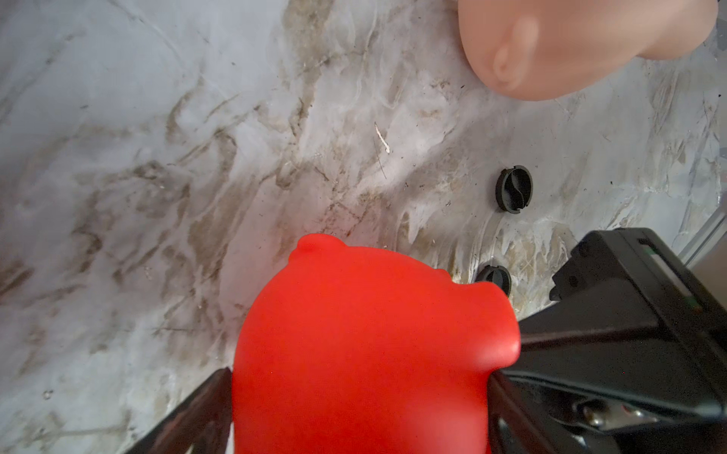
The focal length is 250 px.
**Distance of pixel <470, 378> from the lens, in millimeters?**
78 mm

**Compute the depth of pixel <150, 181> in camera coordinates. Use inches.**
4.7 in

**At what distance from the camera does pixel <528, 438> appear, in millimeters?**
67 mm

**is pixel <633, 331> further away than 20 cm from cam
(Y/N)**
N

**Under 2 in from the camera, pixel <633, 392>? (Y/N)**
N

